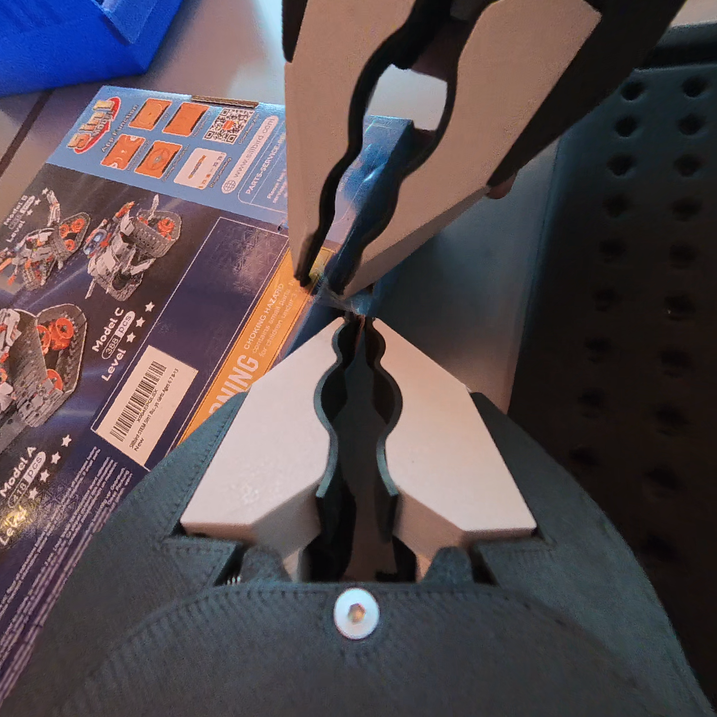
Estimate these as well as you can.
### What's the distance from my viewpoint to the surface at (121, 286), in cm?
16.7

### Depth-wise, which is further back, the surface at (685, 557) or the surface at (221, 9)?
surface at (221, 9)

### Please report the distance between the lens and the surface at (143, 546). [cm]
6.1

